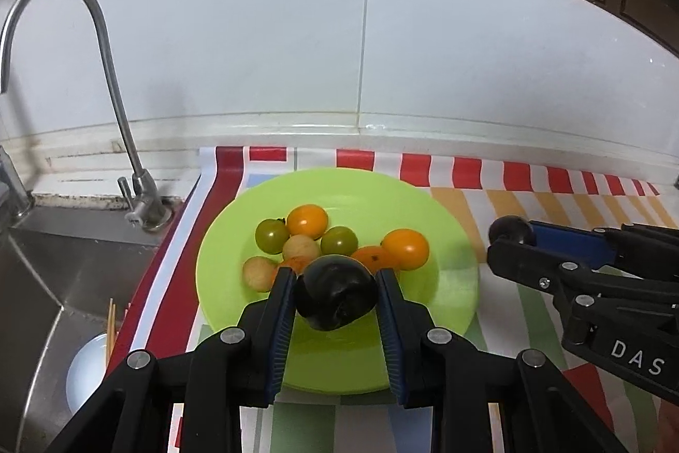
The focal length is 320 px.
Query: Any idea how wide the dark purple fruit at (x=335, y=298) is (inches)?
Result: 1.1
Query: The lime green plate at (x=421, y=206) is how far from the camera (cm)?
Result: 28.5
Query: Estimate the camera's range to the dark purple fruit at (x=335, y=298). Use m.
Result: 0.100
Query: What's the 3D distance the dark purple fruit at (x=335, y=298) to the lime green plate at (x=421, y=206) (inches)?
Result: 8.0
